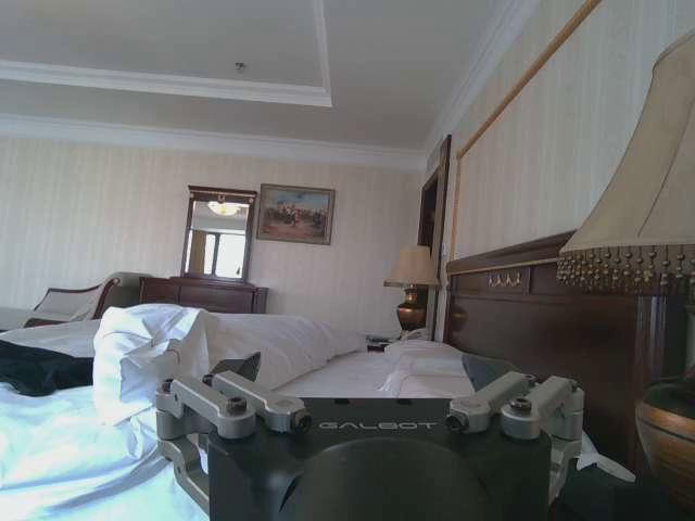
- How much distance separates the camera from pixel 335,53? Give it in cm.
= 282.7
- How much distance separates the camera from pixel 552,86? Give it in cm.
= 163.2
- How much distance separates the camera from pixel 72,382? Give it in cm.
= 117.3
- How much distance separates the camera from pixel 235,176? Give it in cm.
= 463.0
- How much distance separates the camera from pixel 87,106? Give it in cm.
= 418.6
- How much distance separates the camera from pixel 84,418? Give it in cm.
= 92.5
